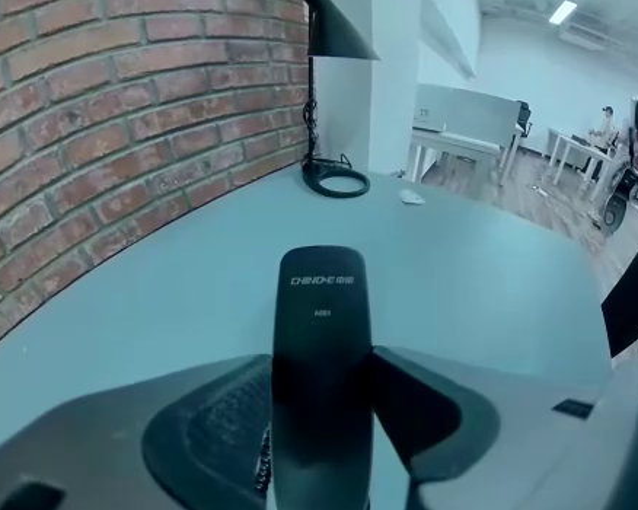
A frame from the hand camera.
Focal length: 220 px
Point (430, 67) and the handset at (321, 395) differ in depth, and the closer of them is the handset at (321, 395).
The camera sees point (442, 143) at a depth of 99.1 cm.
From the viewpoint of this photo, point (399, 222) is 40.6 cm away.
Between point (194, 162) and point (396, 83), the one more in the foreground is point (194, 162).
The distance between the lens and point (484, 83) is 357.1 cm.
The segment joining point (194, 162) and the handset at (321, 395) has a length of 49.1 cm.
